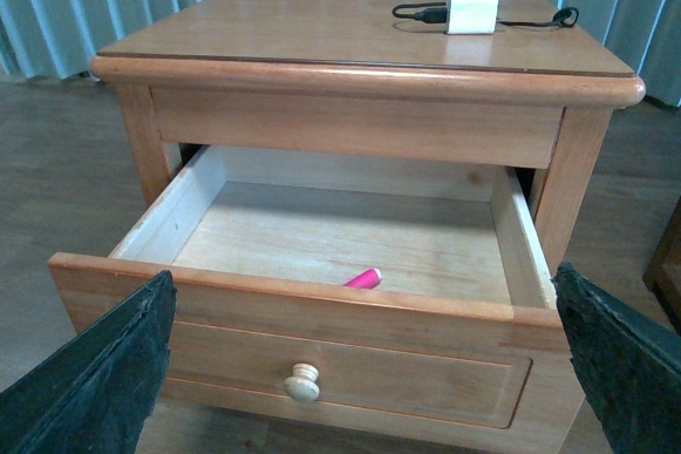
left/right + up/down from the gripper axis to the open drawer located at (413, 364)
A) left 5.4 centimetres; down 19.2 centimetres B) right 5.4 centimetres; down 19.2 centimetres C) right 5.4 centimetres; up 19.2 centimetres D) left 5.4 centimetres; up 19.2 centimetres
B
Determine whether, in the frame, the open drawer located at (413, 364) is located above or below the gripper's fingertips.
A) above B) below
B
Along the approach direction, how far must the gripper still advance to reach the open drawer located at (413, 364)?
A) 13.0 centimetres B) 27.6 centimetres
A
